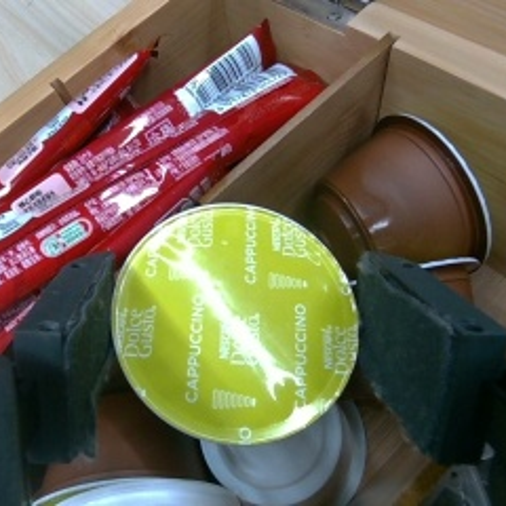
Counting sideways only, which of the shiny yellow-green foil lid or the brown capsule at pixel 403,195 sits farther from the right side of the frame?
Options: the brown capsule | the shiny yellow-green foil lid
the shiny yellow-green foil lid
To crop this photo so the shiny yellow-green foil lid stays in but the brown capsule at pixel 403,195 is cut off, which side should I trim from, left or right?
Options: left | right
right
